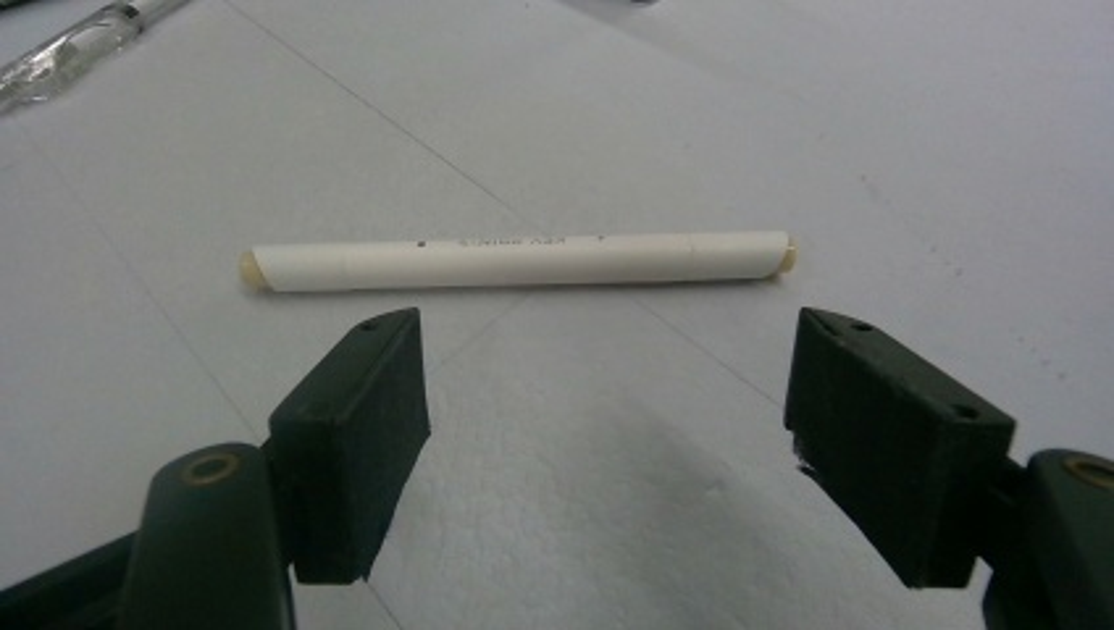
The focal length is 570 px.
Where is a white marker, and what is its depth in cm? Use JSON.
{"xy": [739, 255], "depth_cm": 15.2}
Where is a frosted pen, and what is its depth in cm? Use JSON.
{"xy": [56, 64], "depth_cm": 21.6}
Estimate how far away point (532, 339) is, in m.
0.151
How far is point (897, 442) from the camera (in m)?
0.073
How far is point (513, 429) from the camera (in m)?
0.137
